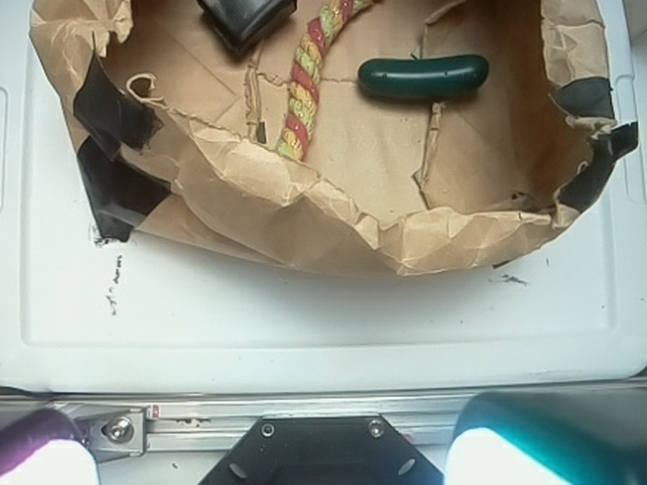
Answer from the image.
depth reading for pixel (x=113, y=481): 0.264 m
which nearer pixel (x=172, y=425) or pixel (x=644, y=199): pixel (x=172, y=425)
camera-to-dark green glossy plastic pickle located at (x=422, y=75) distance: 0.295 m
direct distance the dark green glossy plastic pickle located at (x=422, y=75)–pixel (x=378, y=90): 0.026 m
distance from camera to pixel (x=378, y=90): 0.301 m
